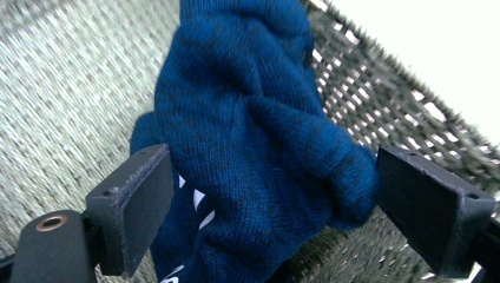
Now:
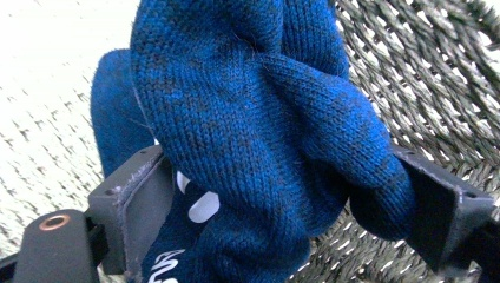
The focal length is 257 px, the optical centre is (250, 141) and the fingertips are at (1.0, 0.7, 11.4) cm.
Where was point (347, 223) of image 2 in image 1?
[345, 246]
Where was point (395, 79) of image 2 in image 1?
[369, 122]
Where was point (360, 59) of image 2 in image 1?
[341, 107]
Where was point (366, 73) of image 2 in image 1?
[348, 117]
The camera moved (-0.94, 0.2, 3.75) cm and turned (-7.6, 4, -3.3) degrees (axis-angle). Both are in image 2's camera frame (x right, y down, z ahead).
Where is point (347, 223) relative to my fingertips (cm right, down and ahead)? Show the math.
Same point in image 1: (345, 246)
Lens distortion: small
Without the rotation = (345, 246) rotated by (7.6, -4, 3.3) degrees = (317, 211)
Disparity in x = 317 - 347 = -30 px
Pixels from centre = 317 - 250 = 67 px
Depth = (focal length * move right - pixels from centre * move ahead) / disparity = (257 * (-0.94) - 67 * 3.75) / (-30) = (-241.58 - 251.25) / (-30) = -492.83 / (-30) = 16.4 cm
Right of the camera = (x - centre x) * depth / focal length = (347 - 250) * 16.4 / 257 = 6.2 cm
Down from the camera = (y - centre y) * depth / focal length = (223 - 141) * 16.4 / 257 = 5.2 cm
Offset = (right, down, depth) - fingertips = (6.2, 5.2, 16.4) - (1.0, 0.7, 11.4) = (5.2, 4.5, 5.0) cm
If I closed now, would that point be between the fingertips? no
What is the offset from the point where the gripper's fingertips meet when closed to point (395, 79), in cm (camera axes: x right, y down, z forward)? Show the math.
Same point in image 1: (369, 122)
Lens distortion: small
Without the rotation = (369, 122) rotated by (7.6, -4, 3.3) degrees = (351, 95)
Disparity in x = 351 - 395 = -44 px
Pixels from centre = 351 - 250 = 101 px
Depth = (focal length * move right - pixels from centre * move ahead) / disparity = (257 * (-0.94) - 101 * 3.75) / (-44) = (-241.58 - 378.75) / (-44) = -620.33 / (-44) = 14.1 cm
Right of the camera = (x - centre x) * depth / focal length = (395 - 250) * 14.1 / 257 = 8.0 cm
Down from the camera = (y - centre y) * depth / focal length = (79 - 141) * 14.1 / 257 = -3.4 cm
Offset = (right, down, depth) - fingertips = (8.0, -3.4, 14.1) - (1.0, 0.7, 11.4) = (7.0, -4.1, 2.7) cm
If I closed now, would that point be between the fingertips? no
